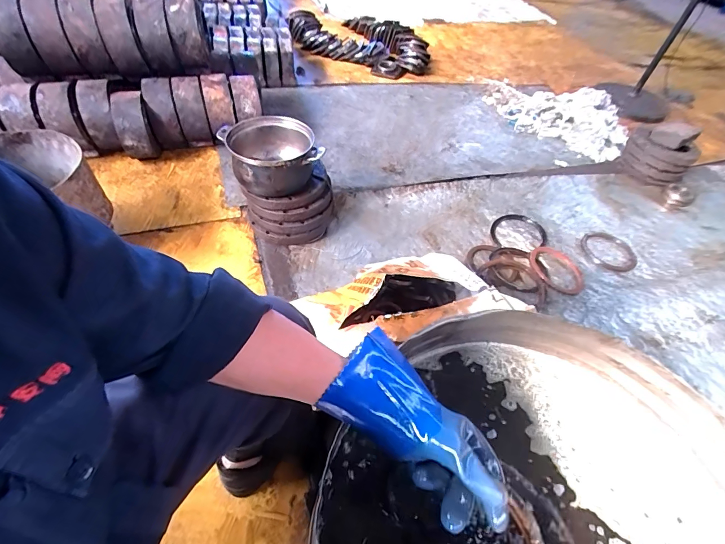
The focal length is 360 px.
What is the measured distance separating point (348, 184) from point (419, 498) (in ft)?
3.193

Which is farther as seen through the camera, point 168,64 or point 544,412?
point 168,64

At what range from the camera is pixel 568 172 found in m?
1.260

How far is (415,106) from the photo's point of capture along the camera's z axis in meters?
1.514

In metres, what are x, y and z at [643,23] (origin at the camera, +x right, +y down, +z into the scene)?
(1.526, -1.350, 1.972)

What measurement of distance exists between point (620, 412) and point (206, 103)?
135.9cm

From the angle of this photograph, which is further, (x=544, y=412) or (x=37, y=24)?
(x=37, y=24)

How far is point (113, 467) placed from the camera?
1.135 ft

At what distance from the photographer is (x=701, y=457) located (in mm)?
487

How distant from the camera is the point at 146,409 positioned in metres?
0.356

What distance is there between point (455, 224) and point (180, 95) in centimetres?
97.1

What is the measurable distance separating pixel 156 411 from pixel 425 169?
3.724 feet

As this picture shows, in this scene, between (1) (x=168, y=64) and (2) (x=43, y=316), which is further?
(1) (x=168, y=64)

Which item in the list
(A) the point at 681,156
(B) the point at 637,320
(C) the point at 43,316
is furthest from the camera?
(A) the point at 681,156

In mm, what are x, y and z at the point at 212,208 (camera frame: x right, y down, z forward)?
(-457, -194, 1111)

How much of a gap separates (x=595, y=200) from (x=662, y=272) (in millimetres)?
297

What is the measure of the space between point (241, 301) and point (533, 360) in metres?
0.464

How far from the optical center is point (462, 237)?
1098 millimetres

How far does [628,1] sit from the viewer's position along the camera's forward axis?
1919 mm

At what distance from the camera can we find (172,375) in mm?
327

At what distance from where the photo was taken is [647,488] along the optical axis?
0.474 m

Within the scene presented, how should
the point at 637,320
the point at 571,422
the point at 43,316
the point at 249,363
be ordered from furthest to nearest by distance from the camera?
the point at 637,320 > the point at 571,422 > the point at 249,363 > the point at 43,316

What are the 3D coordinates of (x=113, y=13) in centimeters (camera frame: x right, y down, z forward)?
(-72.6, -75.4, 105.9)
